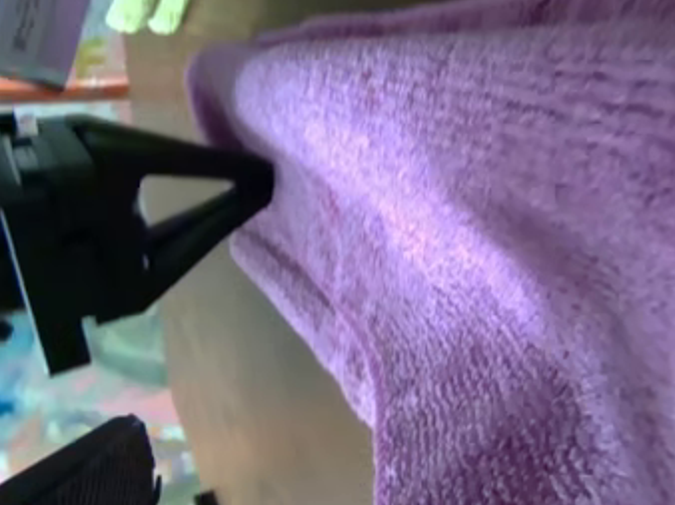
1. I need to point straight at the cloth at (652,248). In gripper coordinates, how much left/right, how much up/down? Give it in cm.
right 3.3; up 3.0
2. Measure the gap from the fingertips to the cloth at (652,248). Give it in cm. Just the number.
4.6
